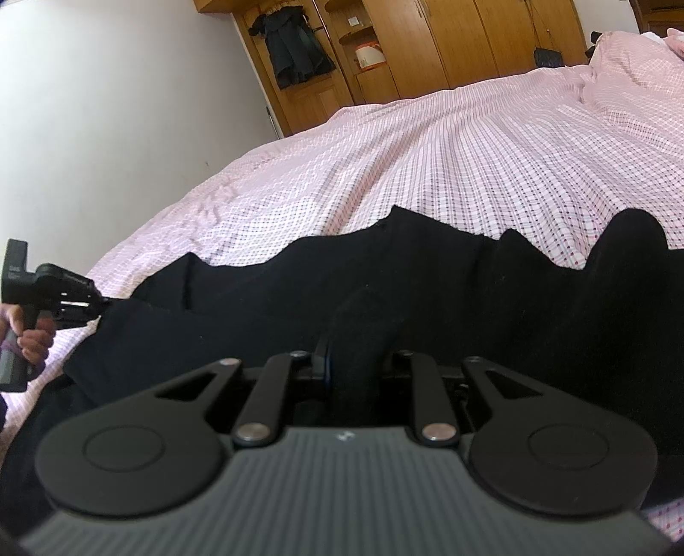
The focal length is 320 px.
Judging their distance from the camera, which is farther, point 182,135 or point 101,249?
point 182,135

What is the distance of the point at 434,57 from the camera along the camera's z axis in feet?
6.589

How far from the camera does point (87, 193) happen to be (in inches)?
64.28

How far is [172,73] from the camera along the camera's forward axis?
2.229m

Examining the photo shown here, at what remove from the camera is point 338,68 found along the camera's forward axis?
294.2cm

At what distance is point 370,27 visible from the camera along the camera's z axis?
226.7 cm

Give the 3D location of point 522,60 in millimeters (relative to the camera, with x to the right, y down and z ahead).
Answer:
(1355, -1714, 1803)

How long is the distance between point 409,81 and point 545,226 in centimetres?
257.3

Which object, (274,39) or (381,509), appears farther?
(274,39)

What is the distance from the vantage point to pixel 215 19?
2.601m

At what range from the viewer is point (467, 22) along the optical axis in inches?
68.80

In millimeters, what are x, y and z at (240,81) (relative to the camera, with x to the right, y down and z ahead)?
(-1306, -2322, 3099)

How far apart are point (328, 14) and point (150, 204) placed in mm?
2674

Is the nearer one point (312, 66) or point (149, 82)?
point (149, 82)

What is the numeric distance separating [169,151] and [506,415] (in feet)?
9.855

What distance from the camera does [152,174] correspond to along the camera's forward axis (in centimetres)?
217.5

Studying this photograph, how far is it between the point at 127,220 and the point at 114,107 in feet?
3.120
